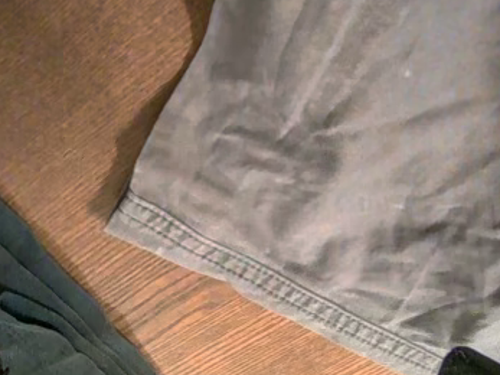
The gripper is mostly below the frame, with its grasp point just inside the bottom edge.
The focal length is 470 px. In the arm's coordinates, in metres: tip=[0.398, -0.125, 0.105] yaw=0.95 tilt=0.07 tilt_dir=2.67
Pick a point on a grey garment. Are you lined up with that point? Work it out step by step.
Grey garment: pixel (414, 129)
Where the gripper would land: (224, 198)
Gap right in the image ≈ 0.065 m
Gap up in the image ≈ 0.033 m
Image right, in the arm's axes = (cos(yaw), sin(yaw)) = (cos(0.95), sin(0.95)) = (0.582, 0.813)
Image up, in the arm's axes = (-sin(yaw), cos(yaw)) = (-0.813, 0.582)
Move = gap right × image right + gap up × image up = 0.065 × (0.582, 0.813) + 0.033 × (-0.813, 0.582) = (0.011, 0.072) m
Target = tip + move = (0.398, -0.125) + (0.011, 0.072) = (0.409, -0.053) m
Length of the move = √(0.011² + 0.072²) = 0.073 m
Lined up (within 0.02 m)? 0.073 ≥ 0.02, so no
